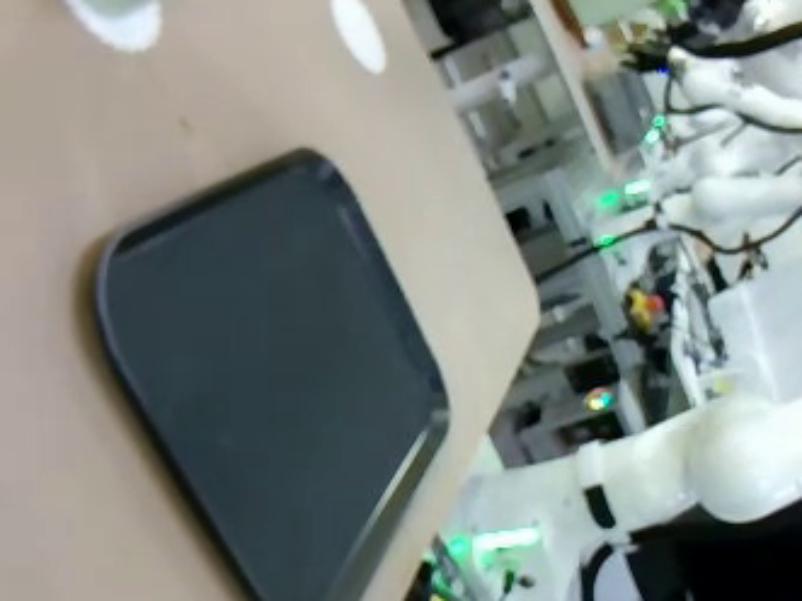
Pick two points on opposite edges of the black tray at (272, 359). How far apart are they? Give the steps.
Actual size ≈ 26.5 cm
Opposite edges: (192, 199), (376, 567)
Size in the image = √((376 − 192)² + (567 − 199)²) = 411 px
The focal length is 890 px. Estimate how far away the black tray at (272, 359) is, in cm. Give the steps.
Distance from the camera = focal length × actual size ÷ size in the image = 890 × 26.5 ÷ 411 = 57.4 cm
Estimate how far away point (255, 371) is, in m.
0.541
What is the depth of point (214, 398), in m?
0.495
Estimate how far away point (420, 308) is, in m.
0.800
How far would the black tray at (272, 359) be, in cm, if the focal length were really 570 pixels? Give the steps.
Distance from the camera = focal length × actual size ÷ size in the image = 570 × 26.5 ÷ 411 = 36.8 cm
